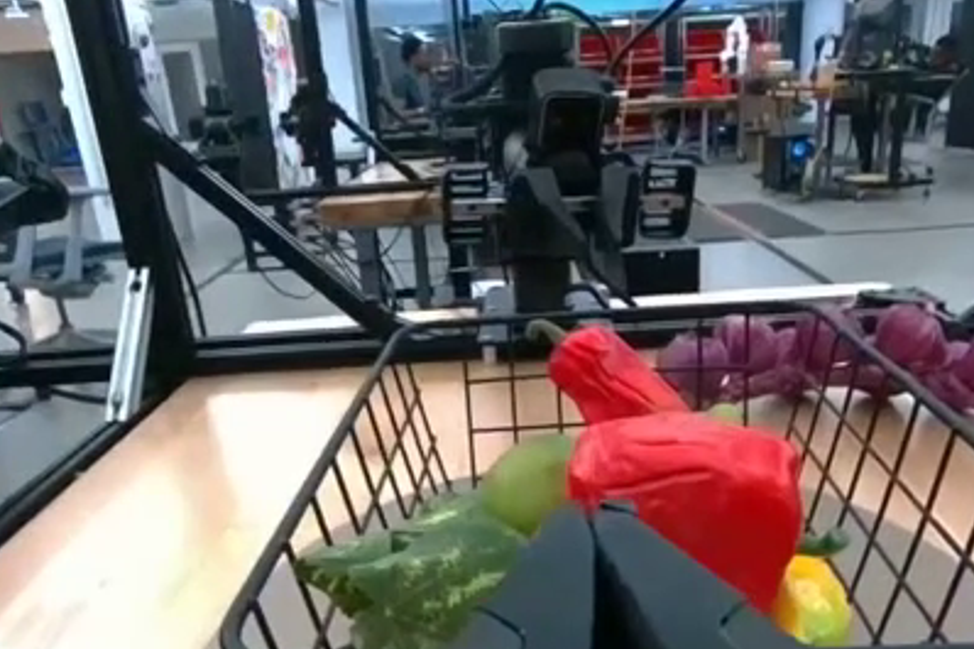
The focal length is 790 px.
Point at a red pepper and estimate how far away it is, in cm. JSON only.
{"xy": [600, 373], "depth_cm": 33.4}
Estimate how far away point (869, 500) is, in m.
0.463
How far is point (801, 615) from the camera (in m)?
0.275
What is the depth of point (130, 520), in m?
0.507
